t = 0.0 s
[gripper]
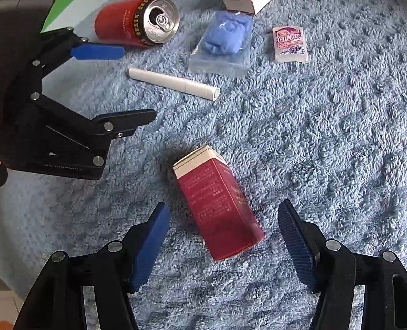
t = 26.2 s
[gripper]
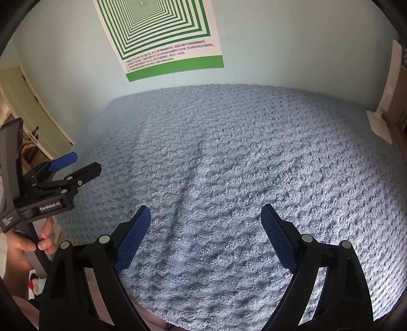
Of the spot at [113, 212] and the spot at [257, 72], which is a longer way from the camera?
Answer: Looks like the spot at [257, 72].
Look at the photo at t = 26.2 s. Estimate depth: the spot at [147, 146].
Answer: 41.3 centimeters or so.
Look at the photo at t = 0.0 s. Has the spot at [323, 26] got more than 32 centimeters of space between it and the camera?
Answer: no
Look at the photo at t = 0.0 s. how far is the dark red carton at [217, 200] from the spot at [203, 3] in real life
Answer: approx 23.6 centimeters
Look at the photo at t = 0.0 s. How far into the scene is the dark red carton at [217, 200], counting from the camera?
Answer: Around 11.3 centimeters.
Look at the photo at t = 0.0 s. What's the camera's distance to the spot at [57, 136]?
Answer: Roughly 9.4 centimeters.
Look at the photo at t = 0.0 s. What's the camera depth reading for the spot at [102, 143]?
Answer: About 10.8 centimeters from the camera.
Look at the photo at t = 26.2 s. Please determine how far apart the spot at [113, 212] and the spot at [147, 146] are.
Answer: That's roughly 20.2 centimeters.
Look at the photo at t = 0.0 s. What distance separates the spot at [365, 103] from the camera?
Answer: I'd estimate 11.4 centimeters.
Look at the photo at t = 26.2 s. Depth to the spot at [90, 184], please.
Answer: It's about 38.1 centimeters away.
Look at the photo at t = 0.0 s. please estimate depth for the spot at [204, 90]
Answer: I'd estimate 16.0 centimeters.
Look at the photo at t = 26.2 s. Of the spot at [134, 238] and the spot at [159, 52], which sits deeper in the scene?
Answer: The spot at [159, 52] is the farther one.
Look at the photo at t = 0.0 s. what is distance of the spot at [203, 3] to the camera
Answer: The spot at [203, 3] sits about 19.9 centimeters away.
